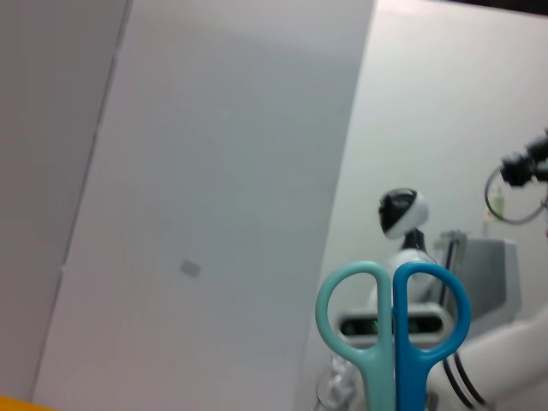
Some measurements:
> Compare the surface at (533, 60) with the surface at (303, 338): which one is closer to the camera?
When the surface at (533, 60) and the surface at (303, 338) are compared by distance to the camera, the closer is the surface at (303, 338).
> depth from camera for the surface at (544, 254)
Roughly is fine.
The range from the camera to the surface at (544, 254) is 239 cm.
> More than 190 cm between the camera and the surface at (44, 380)? Answer yes or no.
No.
> Is the surface at (288, 92) more distant from the camera than 50 cm? Answer yes or no.
Yes.
